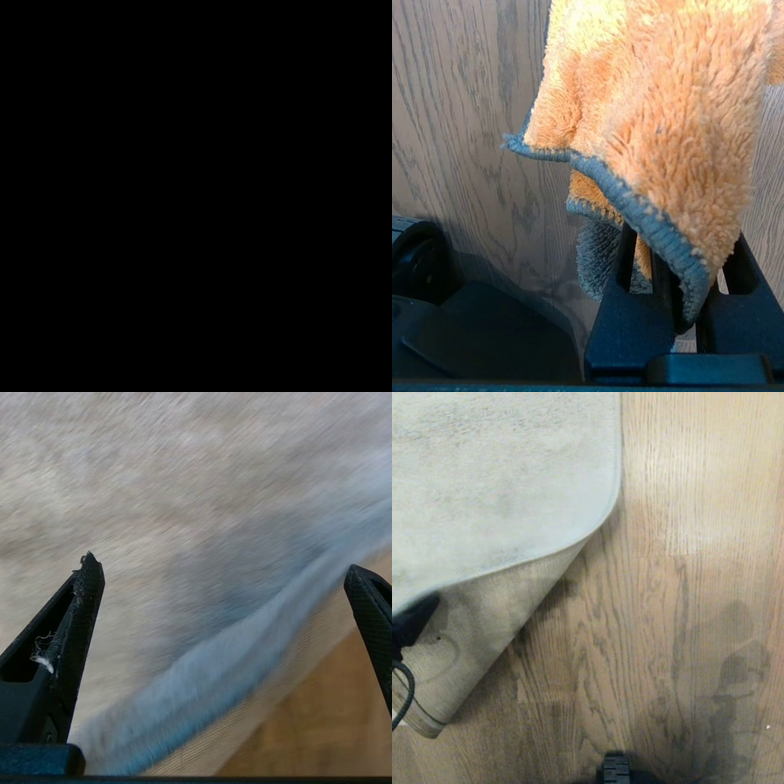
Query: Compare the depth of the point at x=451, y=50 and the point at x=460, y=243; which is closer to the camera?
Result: point at x=451, y=50
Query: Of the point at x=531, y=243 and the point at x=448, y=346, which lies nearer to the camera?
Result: point at x=448, y=346
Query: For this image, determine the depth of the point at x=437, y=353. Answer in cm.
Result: 38.6
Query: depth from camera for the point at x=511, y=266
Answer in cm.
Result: 54.7
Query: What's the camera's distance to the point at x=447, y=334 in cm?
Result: 41.5
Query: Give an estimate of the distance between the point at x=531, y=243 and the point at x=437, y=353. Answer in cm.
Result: 18.1
